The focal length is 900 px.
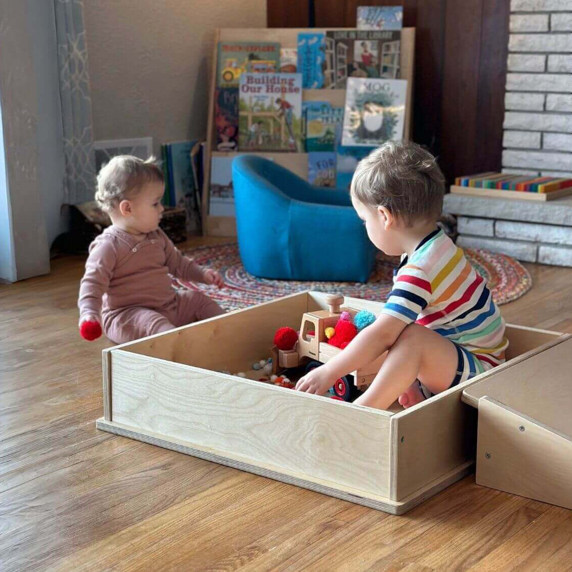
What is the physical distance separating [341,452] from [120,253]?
1.12 meters

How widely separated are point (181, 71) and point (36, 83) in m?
1.07

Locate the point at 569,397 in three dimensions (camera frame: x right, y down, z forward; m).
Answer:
(0.56, 0.22, 1.78)

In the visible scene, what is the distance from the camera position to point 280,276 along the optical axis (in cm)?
360

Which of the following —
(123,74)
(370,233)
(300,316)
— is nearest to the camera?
(370,233)

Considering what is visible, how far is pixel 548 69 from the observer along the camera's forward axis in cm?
427

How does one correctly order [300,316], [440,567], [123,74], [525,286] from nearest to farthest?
1. [440,567]
2. [300,316]
3. [525,286]
4. [123,74]

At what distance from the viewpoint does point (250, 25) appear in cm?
497

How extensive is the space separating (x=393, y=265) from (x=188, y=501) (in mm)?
2269

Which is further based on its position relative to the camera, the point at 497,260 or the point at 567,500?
the point at 497,260

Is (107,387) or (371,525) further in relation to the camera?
(107,387)

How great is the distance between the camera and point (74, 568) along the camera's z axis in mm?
1476

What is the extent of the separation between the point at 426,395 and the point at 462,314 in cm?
21

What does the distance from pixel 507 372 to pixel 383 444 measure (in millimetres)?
371

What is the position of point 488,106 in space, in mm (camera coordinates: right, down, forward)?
(1014, -895, 4487)

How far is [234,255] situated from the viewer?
4.06 m

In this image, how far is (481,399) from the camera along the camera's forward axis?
1.72 metres

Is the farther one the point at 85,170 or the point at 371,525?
the point at 85,170

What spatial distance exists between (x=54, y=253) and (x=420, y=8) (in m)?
2.19

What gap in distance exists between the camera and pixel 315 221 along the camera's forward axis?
3470 mm

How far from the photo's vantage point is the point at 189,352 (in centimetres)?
223

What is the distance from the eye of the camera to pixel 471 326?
1981 millimetres

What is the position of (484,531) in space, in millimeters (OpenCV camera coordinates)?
(351, 434, 1585)
